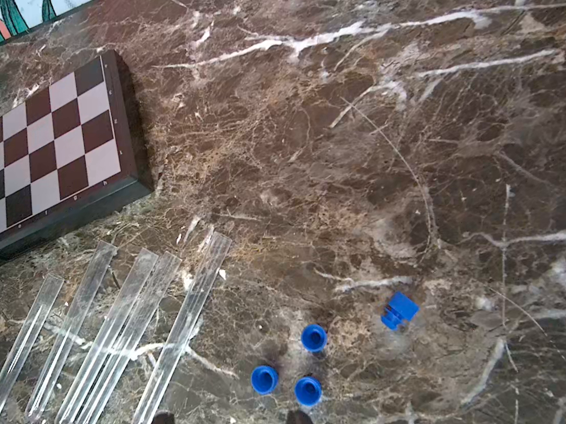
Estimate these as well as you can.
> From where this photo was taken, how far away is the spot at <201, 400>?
23.7 cm
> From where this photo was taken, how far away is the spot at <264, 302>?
25.2 cm
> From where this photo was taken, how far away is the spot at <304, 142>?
28.6 cm
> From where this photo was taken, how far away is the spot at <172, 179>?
29.9 cm
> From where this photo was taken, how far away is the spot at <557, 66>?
26.8 cm
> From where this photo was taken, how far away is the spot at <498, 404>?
21.3 cm
